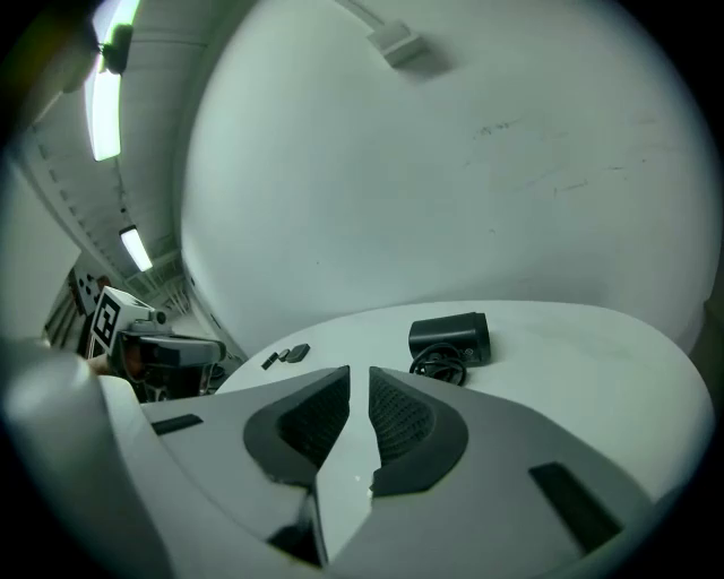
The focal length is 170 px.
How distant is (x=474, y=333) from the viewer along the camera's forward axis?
0.200m

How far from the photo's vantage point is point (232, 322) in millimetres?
1368

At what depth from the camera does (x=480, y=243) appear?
1.079 ft

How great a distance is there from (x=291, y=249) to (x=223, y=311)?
1.367 meters

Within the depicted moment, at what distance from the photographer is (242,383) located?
0.502 metres

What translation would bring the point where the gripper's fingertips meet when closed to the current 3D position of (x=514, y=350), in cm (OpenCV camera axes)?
(24.0, 4.4, 9.5)

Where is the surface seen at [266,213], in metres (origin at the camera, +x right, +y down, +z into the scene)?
(-0.377, -0.291, 0.595)

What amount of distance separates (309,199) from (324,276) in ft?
0.867

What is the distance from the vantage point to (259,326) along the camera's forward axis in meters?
1.159

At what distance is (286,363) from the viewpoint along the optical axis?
511mm

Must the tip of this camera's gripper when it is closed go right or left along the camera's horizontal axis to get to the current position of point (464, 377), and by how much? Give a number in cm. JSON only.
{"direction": "right", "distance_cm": 15.2}

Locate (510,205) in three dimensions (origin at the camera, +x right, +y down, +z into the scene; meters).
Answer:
(0.300, -0.164, 0.261)

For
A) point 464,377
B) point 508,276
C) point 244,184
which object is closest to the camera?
point 464,377

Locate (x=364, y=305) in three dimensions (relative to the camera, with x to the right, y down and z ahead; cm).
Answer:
(1.0, 6.7, 58.5)

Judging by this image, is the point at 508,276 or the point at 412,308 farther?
the point at 412,308

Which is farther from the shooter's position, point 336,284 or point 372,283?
point 336,284

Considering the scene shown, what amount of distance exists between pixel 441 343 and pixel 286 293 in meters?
0.737

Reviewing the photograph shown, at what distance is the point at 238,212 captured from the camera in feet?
2.240

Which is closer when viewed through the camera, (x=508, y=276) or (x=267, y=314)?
(x=508, y=276)

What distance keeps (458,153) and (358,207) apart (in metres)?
0.266

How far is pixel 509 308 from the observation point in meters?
0.279

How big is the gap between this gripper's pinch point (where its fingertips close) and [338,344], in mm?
394

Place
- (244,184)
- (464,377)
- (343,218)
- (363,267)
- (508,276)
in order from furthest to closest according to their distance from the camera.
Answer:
(244,184) → (363,267) → (343,218) → (508,276) → (464,377)

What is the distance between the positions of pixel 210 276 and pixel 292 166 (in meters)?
1.430

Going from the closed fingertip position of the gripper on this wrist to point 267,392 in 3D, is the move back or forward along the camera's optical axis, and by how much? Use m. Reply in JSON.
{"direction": "back", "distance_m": 0.043}

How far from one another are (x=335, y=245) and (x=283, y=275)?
1.138 ft

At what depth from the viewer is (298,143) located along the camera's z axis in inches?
15.53
